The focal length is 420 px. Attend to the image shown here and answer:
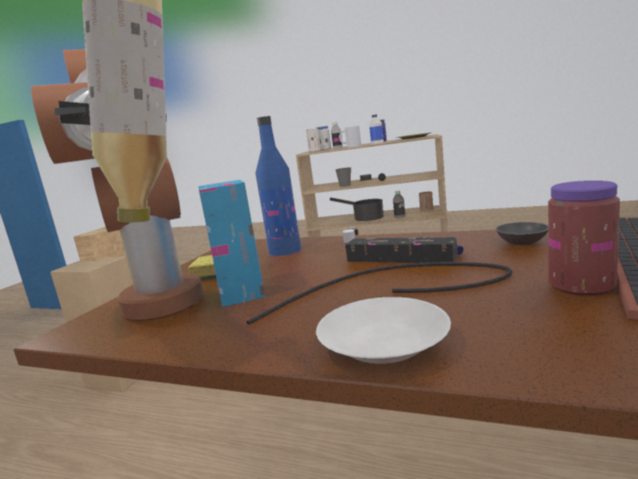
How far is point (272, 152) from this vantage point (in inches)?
35.55

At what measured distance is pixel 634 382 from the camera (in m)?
0.372

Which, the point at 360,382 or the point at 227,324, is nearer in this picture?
the point at 360,382

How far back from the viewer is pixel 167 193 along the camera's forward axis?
2.167ft

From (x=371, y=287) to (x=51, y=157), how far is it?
493 millimetres

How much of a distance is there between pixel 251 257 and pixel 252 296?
6.6 cm

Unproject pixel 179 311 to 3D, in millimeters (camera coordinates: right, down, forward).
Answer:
(-227, 118, 686)

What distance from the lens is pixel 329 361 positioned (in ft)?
1.564

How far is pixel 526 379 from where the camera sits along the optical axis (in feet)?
1.301

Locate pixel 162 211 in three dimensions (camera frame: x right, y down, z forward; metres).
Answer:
(-0.250, -0.044, 0.672)

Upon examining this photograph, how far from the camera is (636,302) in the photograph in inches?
19.05

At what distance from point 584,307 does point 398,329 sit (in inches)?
9.02

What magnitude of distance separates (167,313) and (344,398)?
1.177 ft

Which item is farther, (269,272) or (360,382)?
(269,272)

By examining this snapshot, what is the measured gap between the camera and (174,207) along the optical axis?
2.220 feet

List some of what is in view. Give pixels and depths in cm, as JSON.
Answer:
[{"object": "bottle", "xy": [276, 195], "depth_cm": 90.6}, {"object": "jar", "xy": [584, 237], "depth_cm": 52.5}, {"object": "plate", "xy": [383, 329], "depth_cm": 52.5}]

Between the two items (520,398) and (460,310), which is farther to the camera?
(460,310)

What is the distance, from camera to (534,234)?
2.467 feet
